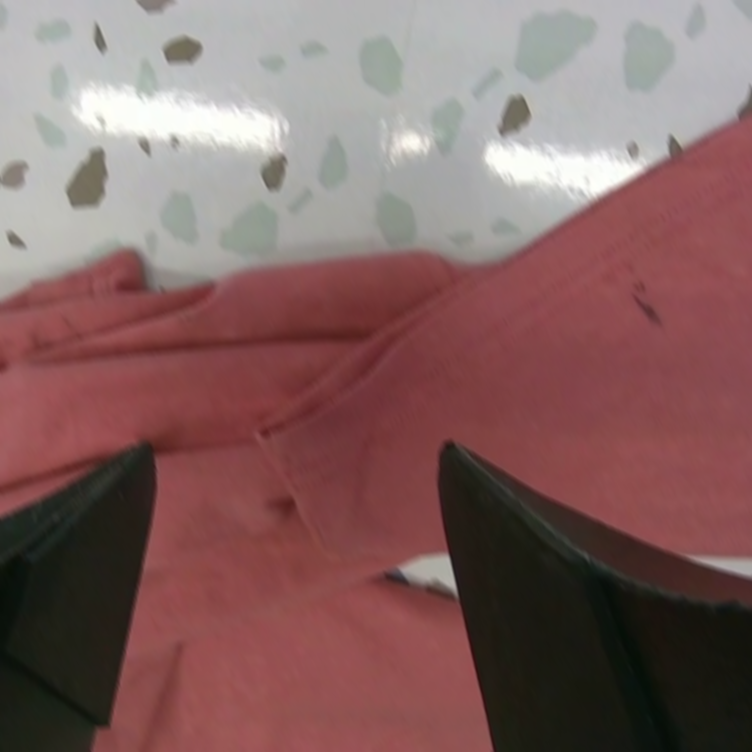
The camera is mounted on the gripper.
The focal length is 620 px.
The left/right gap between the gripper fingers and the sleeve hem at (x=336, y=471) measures 1.2 cm right.
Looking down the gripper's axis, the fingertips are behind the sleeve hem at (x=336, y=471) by 2.2 cm.
